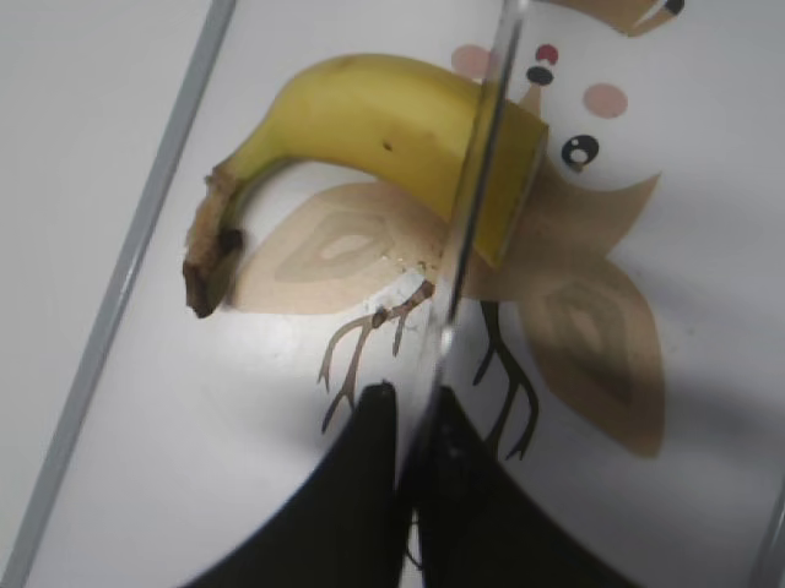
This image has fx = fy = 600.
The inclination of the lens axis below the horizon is 84°.
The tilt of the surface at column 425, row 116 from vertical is 84°.
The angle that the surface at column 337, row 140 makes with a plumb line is 59°.
